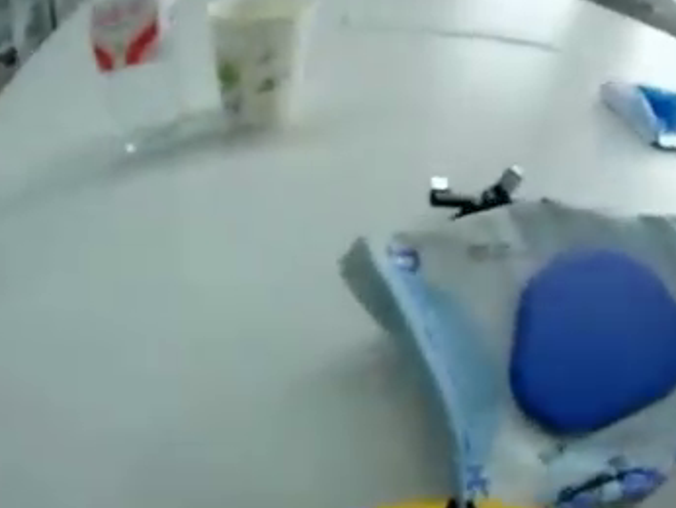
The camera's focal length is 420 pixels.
Depth-wise, of the soft wipes pack at [596, 354] and the paper cup at [258, 49], the nearer is the soft wipes pack.
From where the picture was taken, the surface at [551, 20] is about 0.609 meters away.
Of the surface at [301, 329] and the surface at [602, 167], the more remote from the camera is the surface at [602, 167].
The distance from the surface at [346, 129] to the surface at [551, 20] is 0.611 meters.
Depth comparison of the surface at [548, 229] and the surface at [395, 112]: the farther is the surface at [395, 112].
From the look of it, the surface at [346, 129] is 0.270 meters from the camera.
The camera sees the surface at [444, 67] at a depth of 0.359 meters.
As the crow flies, the soft wipes pack at [596, 354] to the paper cup at [258, 49] is 0.235 meters.
